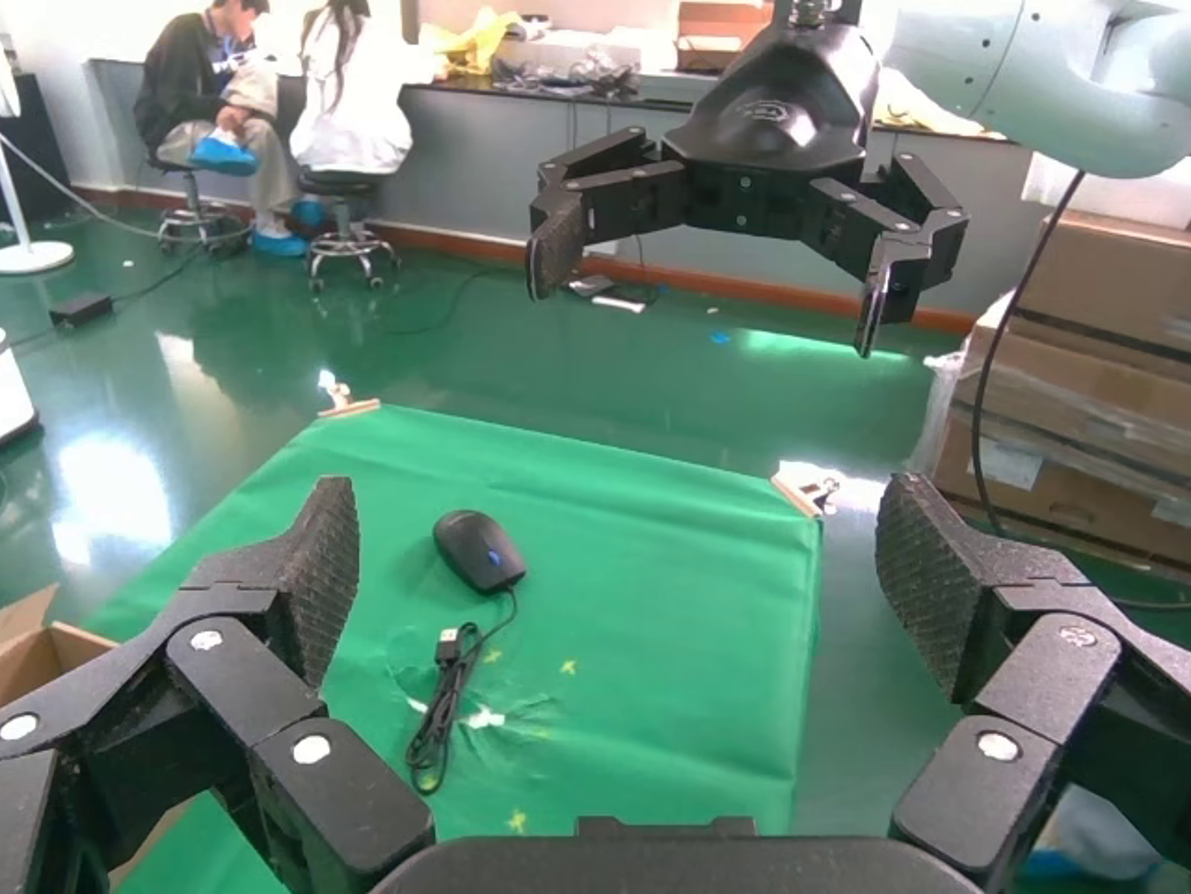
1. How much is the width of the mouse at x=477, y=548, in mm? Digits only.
57
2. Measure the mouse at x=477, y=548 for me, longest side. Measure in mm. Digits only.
88
